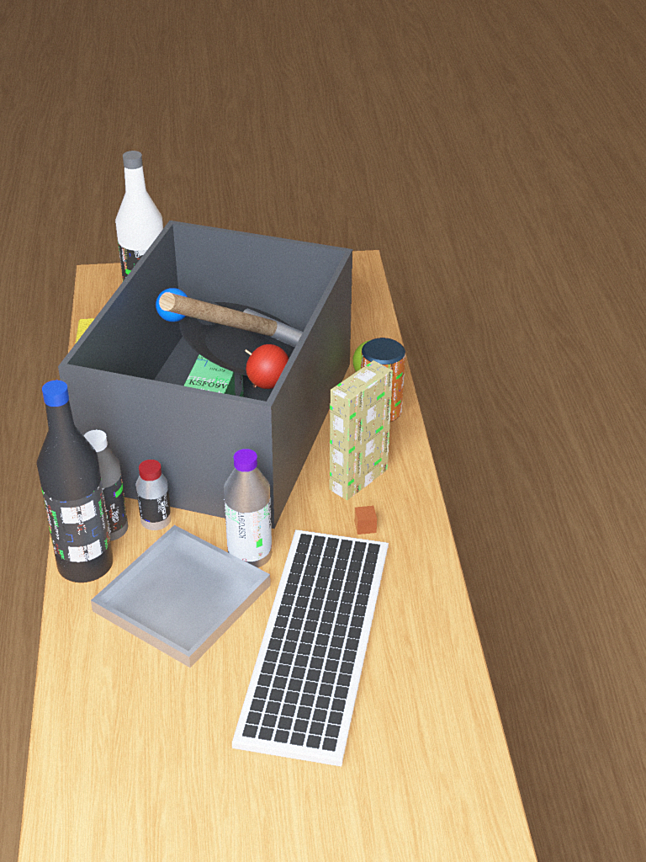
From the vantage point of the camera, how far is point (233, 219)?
371.3cm

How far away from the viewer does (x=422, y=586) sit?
5.310 feet

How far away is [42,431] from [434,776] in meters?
1.79

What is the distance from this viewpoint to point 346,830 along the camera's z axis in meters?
1.34

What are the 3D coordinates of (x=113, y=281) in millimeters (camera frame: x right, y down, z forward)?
(-378, -269, 2180)

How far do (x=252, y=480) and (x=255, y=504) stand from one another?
34mm

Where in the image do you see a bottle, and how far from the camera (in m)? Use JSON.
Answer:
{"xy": [153, 496], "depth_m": 1.655}

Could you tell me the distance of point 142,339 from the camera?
6.151ft

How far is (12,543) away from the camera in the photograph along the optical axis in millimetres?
2648

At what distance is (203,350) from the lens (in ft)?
5.91

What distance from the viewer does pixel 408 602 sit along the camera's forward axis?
1597 millimetres

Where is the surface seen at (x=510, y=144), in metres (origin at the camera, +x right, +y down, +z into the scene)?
(0.634, -0.970, 4.102)

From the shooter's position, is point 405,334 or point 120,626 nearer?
point 120,626

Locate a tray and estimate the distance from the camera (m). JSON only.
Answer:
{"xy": [181, 594], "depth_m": 1.601}

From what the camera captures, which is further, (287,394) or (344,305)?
(344,305)

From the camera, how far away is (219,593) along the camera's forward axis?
1603mm

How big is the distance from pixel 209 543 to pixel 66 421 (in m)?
0.29

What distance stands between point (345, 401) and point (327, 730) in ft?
1.46

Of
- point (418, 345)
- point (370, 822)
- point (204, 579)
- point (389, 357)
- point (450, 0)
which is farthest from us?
point (450, 0)
